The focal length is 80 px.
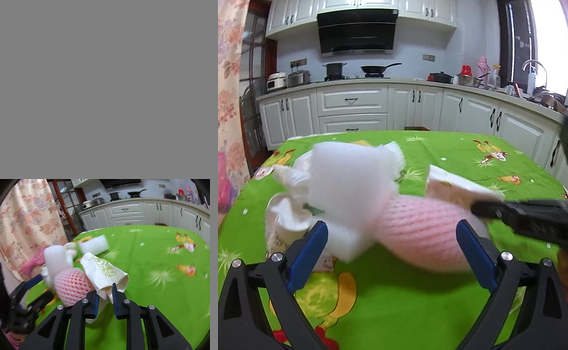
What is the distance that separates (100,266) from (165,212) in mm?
1659

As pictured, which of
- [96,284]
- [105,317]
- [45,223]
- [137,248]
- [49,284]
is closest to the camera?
[96,284]

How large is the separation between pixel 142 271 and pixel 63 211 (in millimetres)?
2159

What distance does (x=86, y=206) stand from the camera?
1599 mm

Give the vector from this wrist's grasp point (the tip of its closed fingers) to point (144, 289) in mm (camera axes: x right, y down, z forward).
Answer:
(73, 9, 9)

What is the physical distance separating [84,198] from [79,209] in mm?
380

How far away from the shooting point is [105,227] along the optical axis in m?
1.751

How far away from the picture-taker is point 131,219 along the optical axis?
1.371m

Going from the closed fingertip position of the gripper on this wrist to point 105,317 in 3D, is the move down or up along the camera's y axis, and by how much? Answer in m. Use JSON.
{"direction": "down", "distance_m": 0.055}

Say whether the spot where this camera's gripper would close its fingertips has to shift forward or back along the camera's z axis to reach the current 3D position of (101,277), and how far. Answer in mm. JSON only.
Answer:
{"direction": "back", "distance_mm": 20}

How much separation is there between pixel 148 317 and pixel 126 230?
1.216ft

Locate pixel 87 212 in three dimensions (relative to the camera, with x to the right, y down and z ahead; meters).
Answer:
(-0.437, -1.282, 1.594)

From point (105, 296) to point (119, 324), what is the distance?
63 mm

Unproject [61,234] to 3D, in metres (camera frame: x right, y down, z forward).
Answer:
(-0.451, -0.326, 0.703)

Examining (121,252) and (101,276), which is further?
(121,252)

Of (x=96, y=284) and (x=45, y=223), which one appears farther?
(x=45, y=223)

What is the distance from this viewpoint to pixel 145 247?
0.744 ft

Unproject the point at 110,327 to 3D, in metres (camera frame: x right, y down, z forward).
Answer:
(0.009, 0.103, 0.106)

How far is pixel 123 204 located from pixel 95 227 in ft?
2.969

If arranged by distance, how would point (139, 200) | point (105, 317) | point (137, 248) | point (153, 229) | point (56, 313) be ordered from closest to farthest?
point (56, 313), point (105, 317), point (137, 248), point (153, 229), point (139, 200)

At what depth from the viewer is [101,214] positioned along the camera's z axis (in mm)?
1526

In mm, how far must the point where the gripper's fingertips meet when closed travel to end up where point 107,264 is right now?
39

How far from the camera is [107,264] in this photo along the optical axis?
0.134m

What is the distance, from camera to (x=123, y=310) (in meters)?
0.069

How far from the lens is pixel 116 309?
71 mm

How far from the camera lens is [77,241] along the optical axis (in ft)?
1.461
